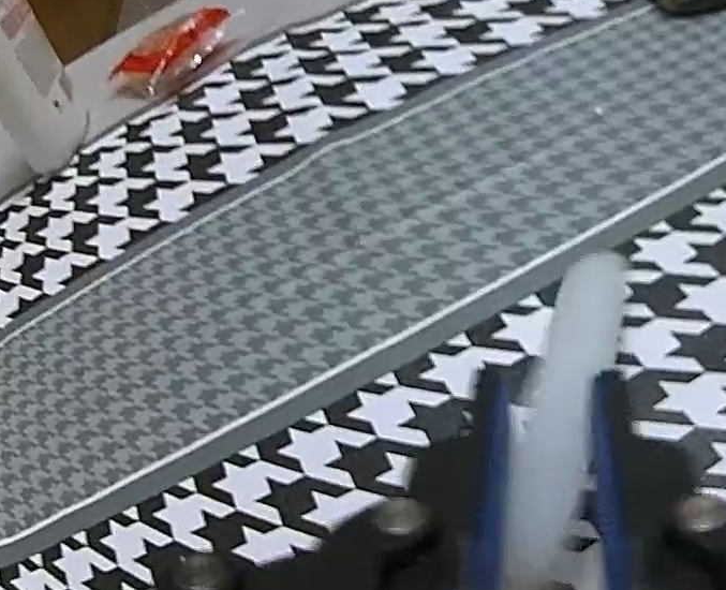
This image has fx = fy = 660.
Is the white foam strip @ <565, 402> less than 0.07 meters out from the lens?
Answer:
No
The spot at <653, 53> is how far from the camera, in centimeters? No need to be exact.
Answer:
25 centimeters
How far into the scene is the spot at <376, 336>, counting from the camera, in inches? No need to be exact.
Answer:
8 inches
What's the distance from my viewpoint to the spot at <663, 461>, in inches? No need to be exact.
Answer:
3 inches
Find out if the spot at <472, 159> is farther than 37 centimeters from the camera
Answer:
No
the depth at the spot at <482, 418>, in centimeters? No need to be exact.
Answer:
10 centimeters
